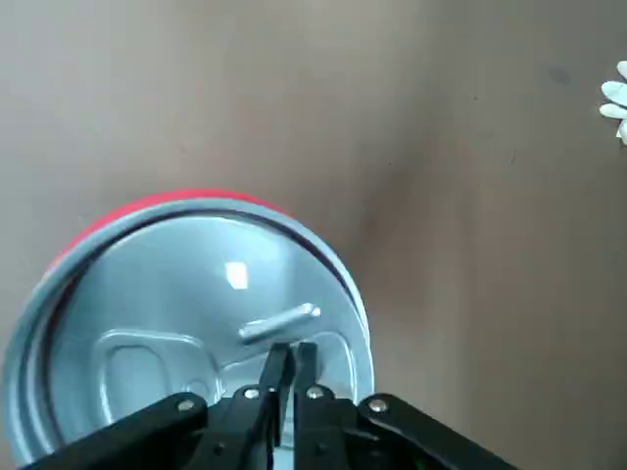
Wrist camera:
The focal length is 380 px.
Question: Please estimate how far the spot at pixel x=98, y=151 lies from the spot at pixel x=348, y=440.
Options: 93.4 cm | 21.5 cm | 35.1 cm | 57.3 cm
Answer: 35.1 cm

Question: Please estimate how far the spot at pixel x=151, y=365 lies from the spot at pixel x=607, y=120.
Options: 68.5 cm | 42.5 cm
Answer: 68.5 cm

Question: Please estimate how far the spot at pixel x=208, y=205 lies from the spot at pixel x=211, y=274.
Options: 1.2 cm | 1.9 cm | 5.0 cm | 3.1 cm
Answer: 3.1 cm

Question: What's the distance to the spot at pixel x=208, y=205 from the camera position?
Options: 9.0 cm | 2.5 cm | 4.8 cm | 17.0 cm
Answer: 17.0 cm

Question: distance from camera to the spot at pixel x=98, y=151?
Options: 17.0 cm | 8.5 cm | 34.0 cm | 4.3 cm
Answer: 34.0 cm

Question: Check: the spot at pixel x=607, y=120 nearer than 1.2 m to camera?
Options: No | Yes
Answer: Yes

